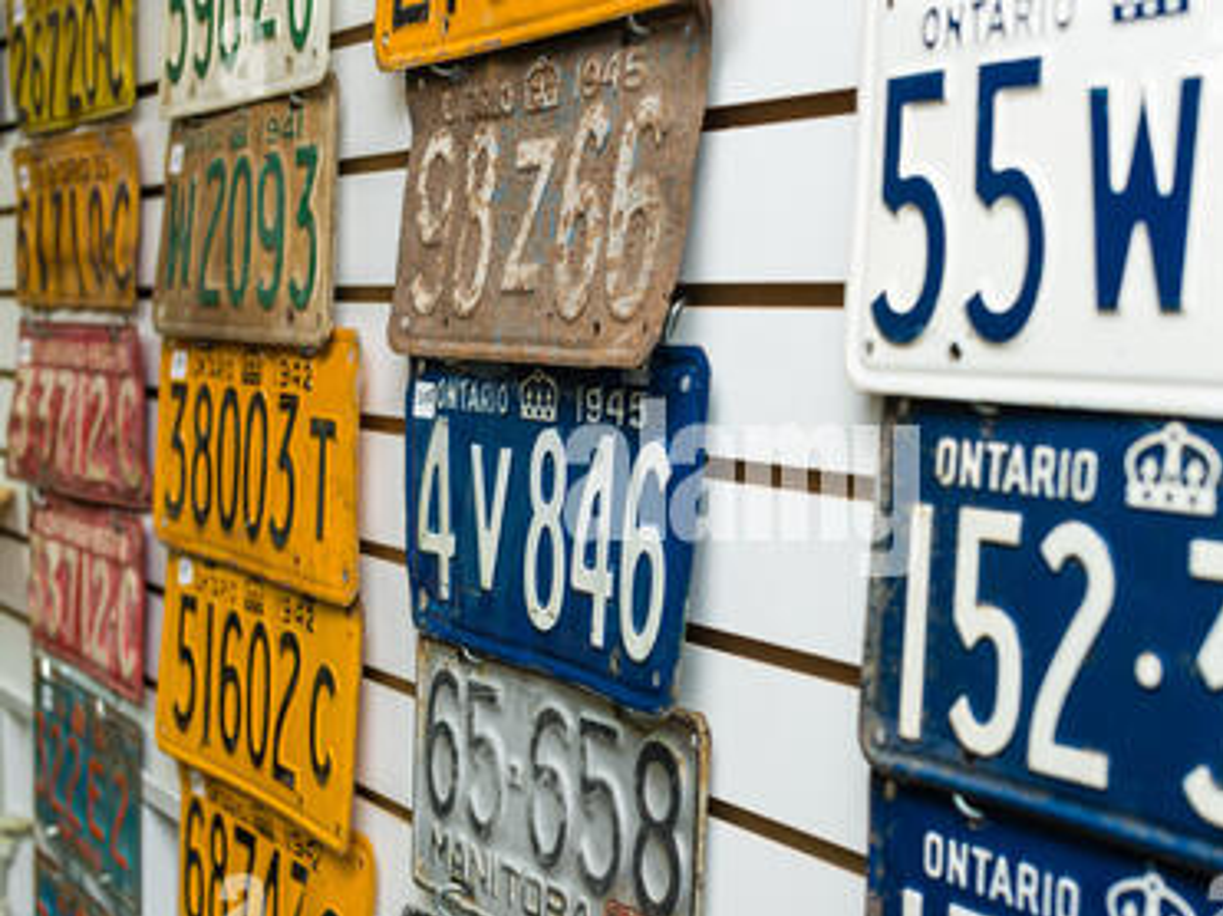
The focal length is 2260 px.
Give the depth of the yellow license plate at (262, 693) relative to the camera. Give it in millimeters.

It's roughly 1438 mm from the lens.

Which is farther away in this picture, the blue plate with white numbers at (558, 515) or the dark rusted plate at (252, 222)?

the dark rusted plate

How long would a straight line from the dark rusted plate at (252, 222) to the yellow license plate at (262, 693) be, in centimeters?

Roughly 29.9 cm in a straight line.

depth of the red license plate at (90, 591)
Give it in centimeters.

Looks like 169.0 cm.

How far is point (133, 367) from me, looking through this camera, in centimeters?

I'd say 161.2 cm.

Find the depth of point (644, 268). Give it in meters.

Depth: 1.109 m.

